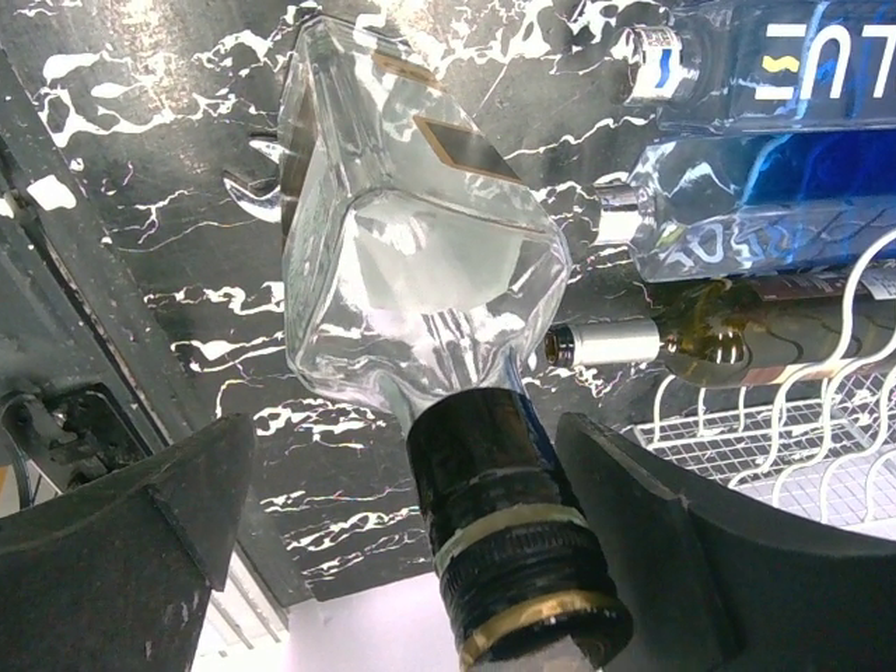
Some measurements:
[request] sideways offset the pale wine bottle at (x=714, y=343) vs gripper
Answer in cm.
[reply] right 20.1
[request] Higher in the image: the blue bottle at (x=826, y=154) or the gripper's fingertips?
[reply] the blue bottle at (x=826, y=154)
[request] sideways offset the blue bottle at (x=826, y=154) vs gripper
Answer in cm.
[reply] right 21.5
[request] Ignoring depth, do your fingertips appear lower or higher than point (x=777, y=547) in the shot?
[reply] higher
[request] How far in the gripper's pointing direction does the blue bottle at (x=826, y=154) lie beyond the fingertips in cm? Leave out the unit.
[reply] 18.6
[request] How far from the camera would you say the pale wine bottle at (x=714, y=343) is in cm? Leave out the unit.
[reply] 39.3
